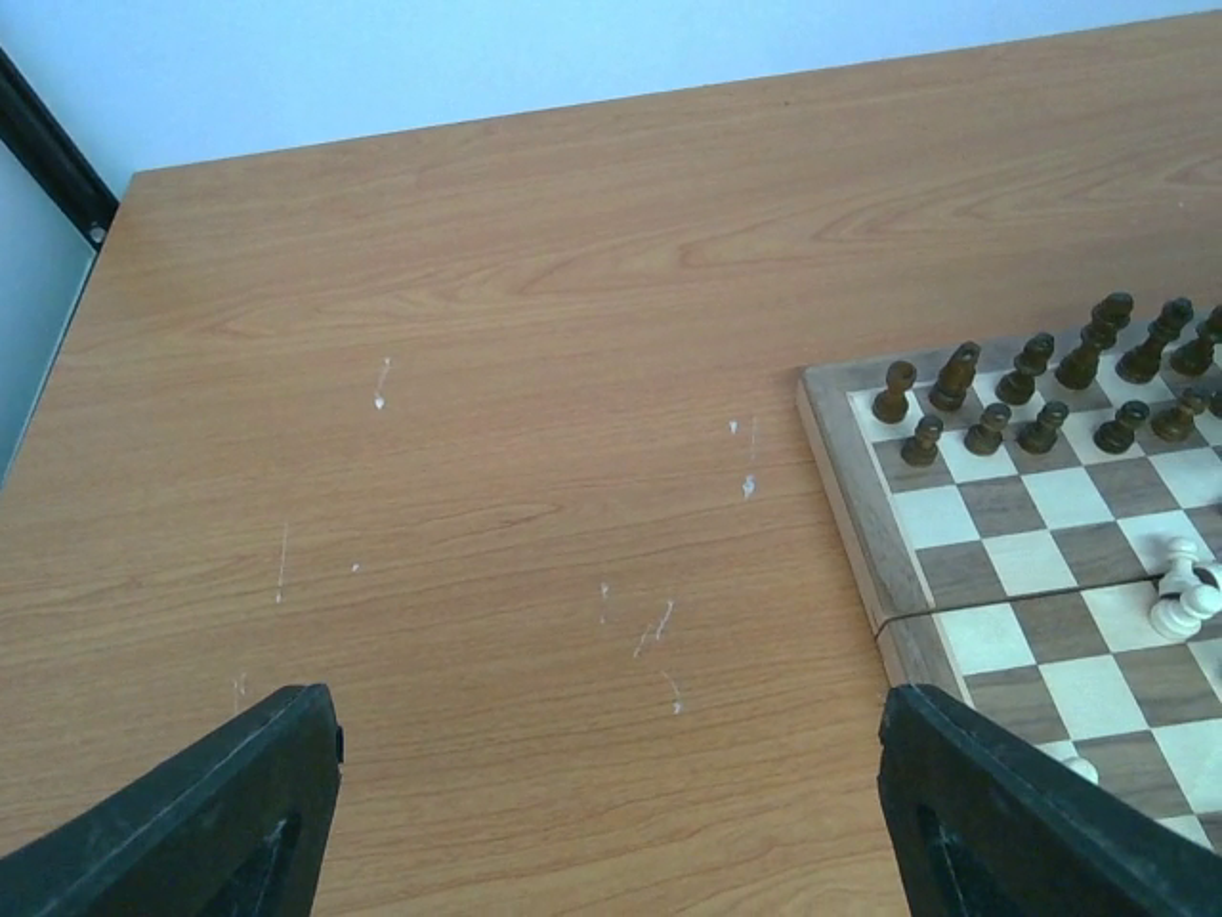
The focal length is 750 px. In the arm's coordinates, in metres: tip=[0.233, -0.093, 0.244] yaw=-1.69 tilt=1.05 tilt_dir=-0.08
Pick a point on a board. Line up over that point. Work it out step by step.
Board: pixel (1007, 564)
Where the gripper would land: (652, 898)
Error right in the picture ≈ 0.158 m
Error up in the picture ≈ 0.124 m
Picture right, in the arm's axes = (cos(yaw), sin(yaw)) = (cos(-1.69), sin(-1.69)) = (-0.119, -0.993)
Picture up, in the arm's axes = (-sin(yaw), cos(yaw)) = (0.993, -0.119)
Move = error right * picture right + error up * picture up = 0.158 * (-0.119, -0.993) + 0.124 * (0.993, -0.119) = (0.104, -0.172) m
New position = tip + move = (0.233, -0.093) + (0.104, -0.172) = (0.337, -0.265) m
Length of the move = sqrt(0.104^2 + (-0.172)^2) = 0.201 m
Lined up already (within 0.02 m)? 0.201 >= 0.02, so no
